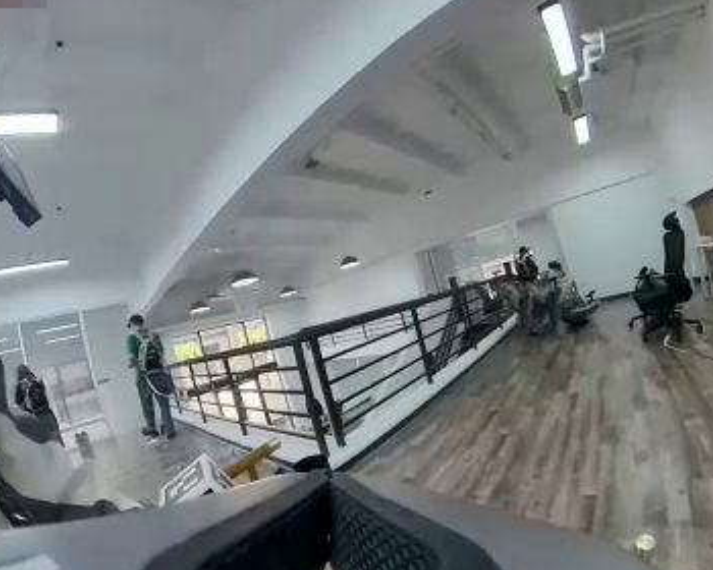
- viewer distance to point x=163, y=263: 3.7 meters
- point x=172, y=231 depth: 3.4 meters
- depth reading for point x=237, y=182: 2.2 meters
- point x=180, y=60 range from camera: 2.2 meters
